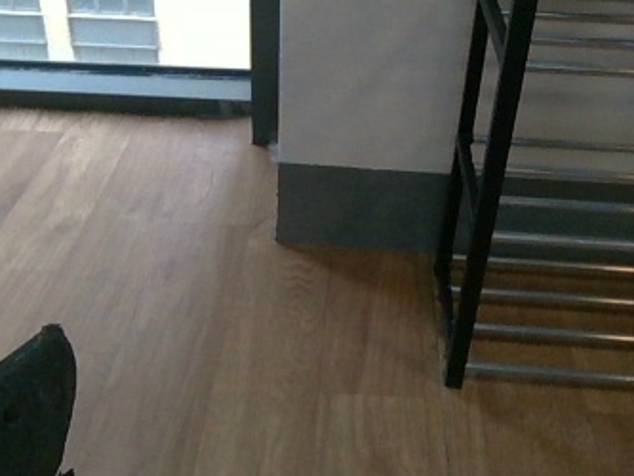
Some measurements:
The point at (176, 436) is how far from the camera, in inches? I'd say 27.7 inches.
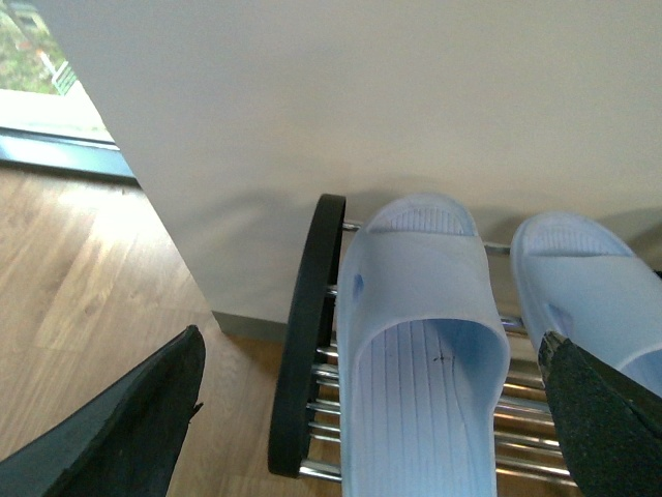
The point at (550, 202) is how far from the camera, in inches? I'd say 13.1 inches.
